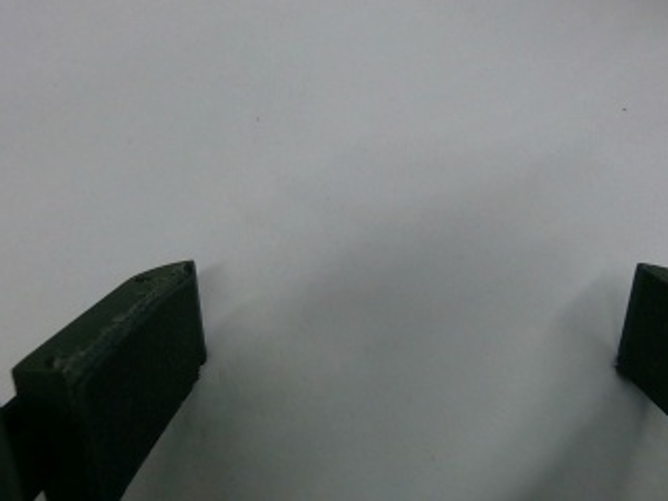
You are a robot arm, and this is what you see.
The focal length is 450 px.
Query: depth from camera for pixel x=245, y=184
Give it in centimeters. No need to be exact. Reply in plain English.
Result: Roughly 12 centimeters.
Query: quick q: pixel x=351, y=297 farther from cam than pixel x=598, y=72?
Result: no
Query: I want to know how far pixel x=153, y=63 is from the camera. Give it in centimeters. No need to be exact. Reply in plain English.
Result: It's about 15 centimeters away.
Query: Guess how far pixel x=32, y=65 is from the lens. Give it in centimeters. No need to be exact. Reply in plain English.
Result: Pixel x=32, y=65 sits about 15 centimeters away.
